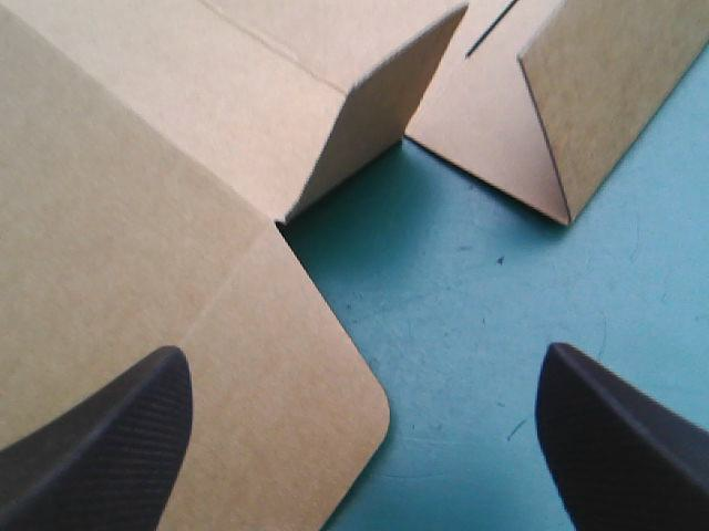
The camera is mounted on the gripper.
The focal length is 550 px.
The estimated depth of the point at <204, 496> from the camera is 24.0 centimetres.
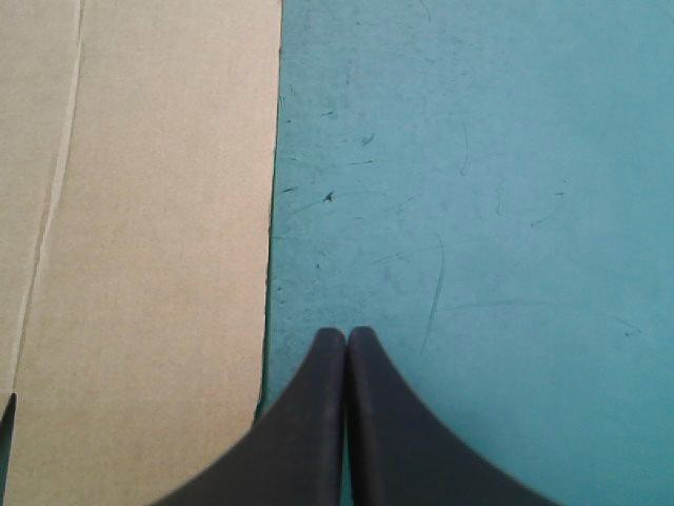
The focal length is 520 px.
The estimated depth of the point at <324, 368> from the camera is 9.7 centimetres.
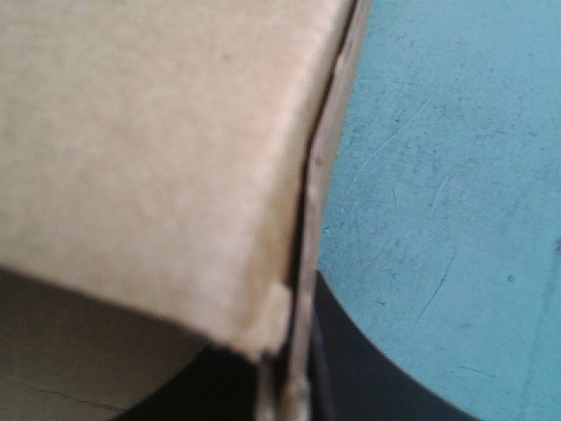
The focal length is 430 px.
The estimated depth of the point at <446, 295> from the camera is 23.8 centimetres.
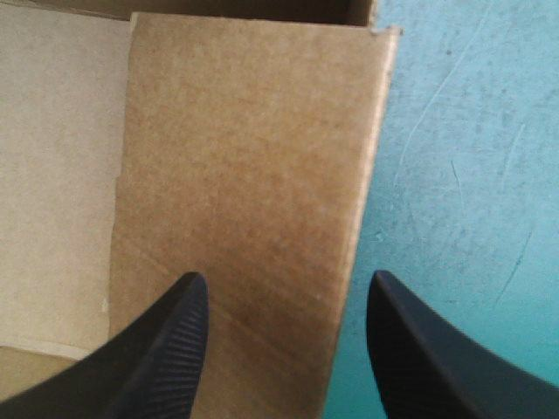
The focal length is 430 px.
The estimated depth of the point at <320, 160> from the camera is 10.8 centimetres.
